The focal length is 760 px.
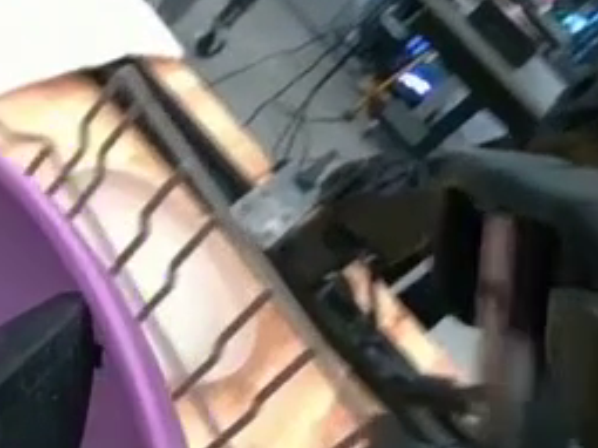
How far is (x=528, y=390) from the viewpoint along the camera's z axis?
14.5cm

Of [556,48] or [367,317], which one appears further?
[556,48]

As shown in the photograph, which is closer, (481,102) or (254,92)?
(481,102)

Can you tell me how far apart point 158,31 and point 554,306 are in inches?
29.90

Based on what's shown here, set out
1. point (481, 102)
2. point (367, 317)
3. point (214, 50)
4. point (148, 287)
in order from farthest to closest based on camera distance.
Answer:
1. point (214, 50)
2. point (481, 102)
3. point (367, 317)
4. point (148, 287)

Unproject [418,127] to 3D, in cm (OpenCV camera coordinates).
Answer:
(58.0, -47.7, 377.6)

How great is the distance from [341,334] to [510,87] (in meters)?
0.562

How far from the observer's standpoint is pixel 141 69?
2.431 feet

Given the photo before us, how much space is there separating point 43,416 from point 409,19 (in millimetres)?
1114

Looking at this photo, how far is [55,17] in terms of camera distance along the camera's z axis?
652 mm

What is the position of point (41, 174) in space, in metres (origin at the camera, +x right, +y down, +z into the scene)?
(-0.192, -0.037, 0.554)

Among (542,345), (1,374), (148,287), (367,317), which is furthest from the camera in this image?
(367,317)

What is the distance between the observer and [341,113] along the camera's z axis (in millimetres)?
3578

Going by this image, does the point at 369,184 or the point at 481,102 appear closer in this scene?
the point at 369,184

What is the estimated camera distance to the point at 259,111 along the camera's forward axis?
2957 millimetres

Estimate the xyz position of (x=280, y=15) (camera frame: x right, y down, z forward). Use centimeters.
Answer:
(-10.2, -106.7, 384.4)

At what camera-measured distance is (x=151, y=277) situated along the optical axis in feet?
1.882

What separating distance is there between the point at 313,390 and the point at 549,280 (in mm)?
518

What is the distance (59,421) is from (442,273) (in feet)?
0.335

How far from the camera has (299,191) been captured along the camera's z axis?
2.404 ft

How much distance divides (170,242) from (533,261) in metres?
0.504

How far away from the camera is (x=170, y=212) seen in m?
0.645

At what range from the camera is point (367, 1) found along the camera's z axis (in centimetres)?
422.3
